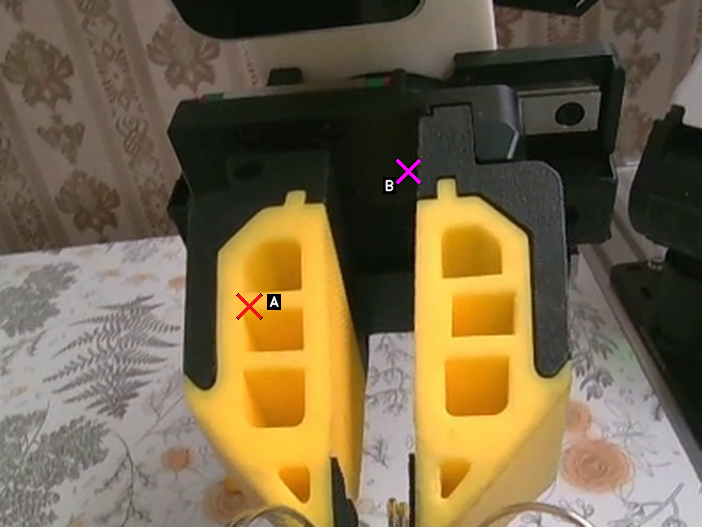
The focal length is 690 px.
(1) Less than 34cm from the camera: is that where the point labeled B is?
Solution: Yes.
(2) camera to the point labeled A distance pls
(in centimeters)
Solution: ~12.0cm.
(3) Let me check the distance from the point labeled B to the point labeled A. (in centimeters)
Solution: ~4.7cm.
